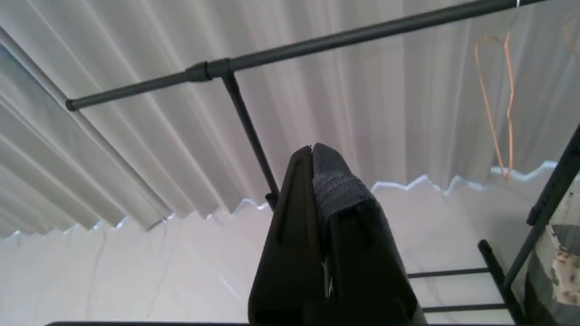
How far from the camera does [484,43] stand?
1.040 meters

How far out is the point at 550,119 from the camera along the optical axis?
122.4cm

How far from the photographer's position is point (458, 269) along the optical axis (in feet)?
4.085

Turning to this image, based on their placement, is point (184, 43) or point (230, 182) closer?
point (184, 43)

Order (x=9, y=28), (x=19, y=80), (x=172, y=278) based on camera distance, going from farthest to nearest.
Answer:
(x=172, y=278) → (x=19, y=80) → (x=9, y=28)

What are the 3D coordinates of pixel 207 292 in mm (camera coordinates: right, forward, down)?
(-411, 1467, 650)

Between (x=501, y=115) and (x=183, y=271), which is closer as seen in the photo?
(x=501, y=115)

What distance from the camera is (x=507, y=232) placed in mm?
1296

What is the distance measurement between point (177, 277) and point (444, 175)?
58.91 inches

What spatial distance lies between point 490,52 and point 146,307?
191.7cm

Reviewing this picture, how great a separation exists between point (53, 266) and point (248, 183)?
1404mm

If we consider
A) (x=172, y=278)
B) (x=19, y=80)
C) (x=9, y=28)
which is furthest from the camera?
(x=172, y=278)

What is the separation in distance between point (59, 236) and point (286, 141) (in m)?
1.789

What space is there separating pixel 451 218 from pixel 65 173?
2.091m

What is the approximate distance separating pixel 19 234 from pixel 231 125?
1972mm

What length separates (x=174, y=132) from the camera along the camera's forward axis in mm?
1379

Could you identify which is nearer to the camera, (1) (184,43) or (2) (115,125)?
(1) (184,43)

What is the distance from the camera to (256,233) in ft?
5.404

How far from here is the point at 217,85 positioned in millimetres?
1225

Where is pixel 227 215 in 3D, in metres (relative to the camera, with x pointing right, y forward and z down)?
(-0.375, 1.783, 0.316)

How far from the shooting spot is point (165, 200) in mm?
1746

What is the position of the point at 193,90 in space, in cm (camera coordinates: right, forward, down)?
(-40.8, 123.9, -31.4)

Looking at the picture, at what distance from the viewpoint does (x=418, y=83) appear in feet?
3.895
